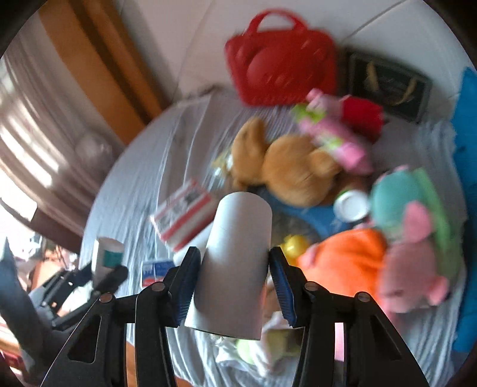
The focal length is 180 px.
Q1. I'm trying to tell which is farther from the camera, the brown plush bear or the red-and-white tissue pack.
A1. the red-and-white tissue pack

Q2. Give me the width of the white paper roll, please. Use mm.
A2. 41 millimetres

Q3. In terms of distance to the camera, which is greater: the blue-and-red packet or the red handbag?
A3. the red handbag

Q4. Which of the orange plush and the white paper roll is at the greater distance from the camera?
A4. the orange plush

